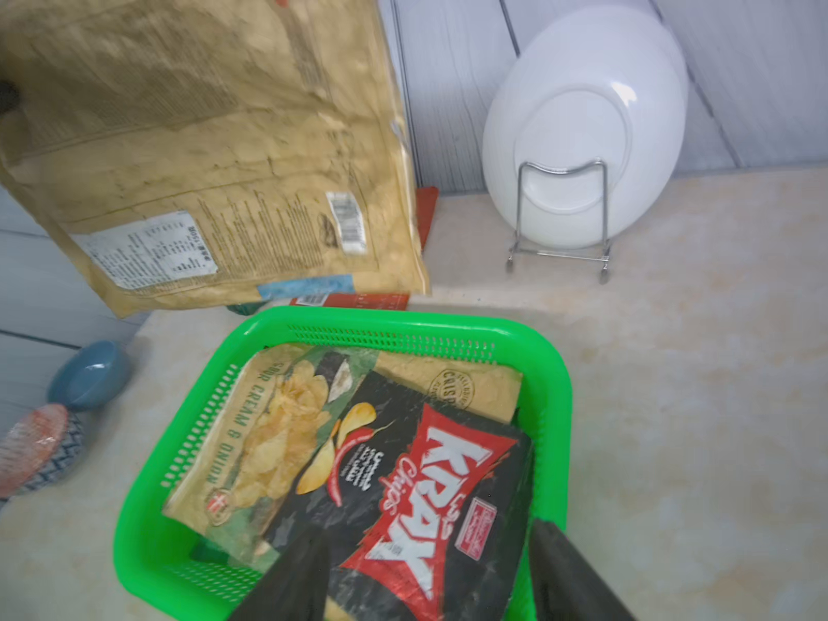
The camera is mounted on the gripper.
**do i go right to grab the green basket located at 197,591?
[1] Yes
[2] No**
2

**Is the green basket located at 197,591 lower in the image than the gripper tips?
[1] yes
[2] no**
1

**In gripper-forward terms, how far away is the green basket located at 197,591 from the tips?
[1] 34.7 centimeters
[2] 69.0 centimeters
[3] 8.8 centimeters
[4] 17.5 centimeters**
3

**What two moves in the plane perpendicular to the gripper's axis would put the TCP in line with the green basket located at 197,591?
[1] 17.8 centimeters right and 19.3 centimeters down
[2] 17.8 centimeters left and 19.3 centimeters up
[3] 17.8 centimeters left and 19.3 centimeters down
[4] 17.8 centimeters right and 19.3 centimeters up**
3

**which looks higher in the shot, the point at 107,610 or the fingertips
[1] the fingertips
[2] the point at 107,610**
1

